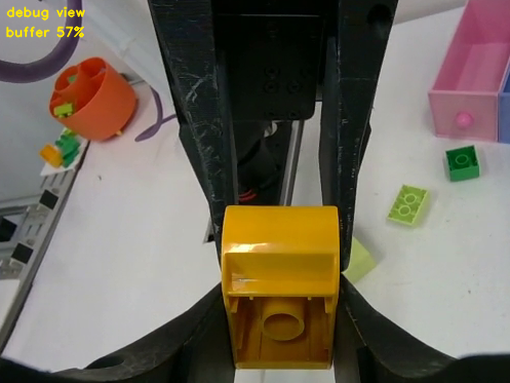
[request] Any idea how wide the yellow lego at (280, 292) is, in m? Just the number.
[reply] 0.033
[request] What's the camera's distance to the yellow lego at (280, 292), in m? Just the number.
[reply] 0.115
